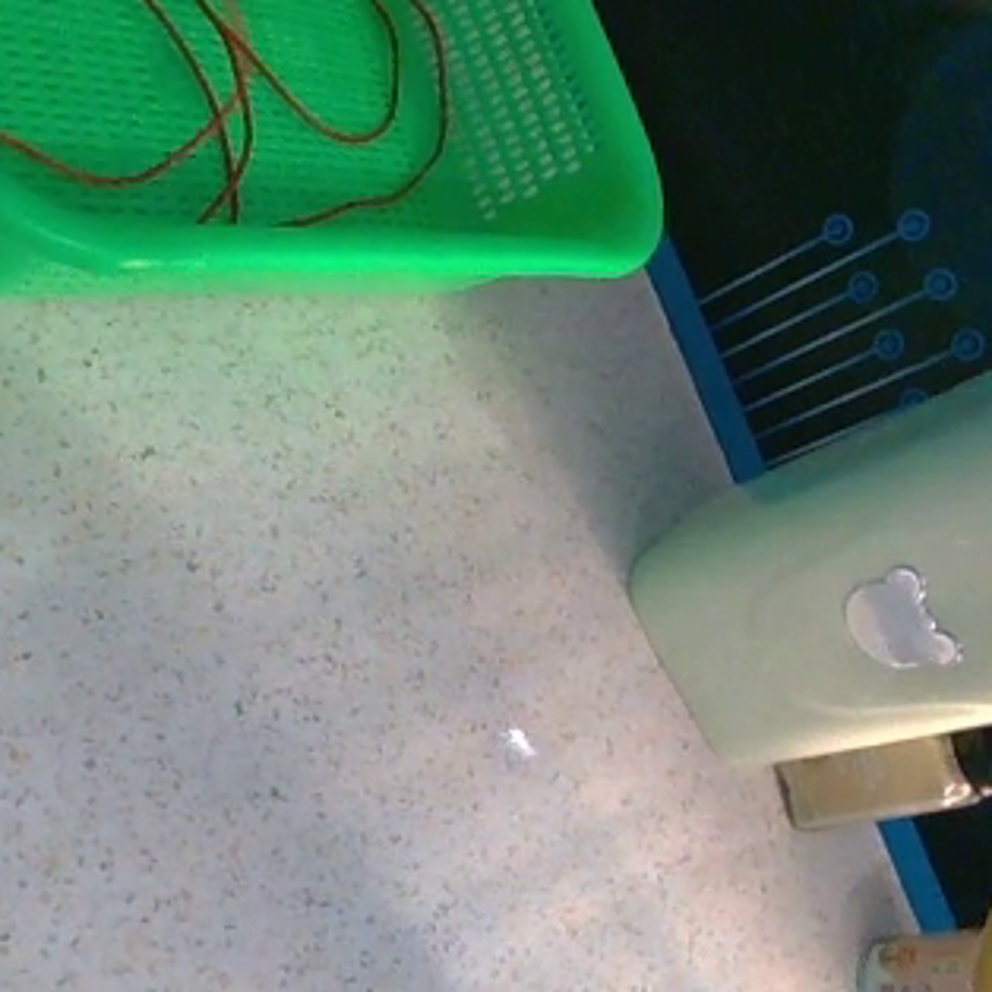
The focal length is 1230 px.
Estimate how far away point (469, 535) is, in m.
0.54
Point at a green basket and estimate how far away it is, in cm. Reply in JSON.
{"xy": [289, 257], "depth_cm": 38.5}
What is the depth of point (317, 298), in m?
0.53
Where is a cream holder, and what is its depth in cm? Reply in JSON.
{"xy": [854, 623], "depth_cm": 52.8}
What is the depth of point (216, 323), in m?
0.49
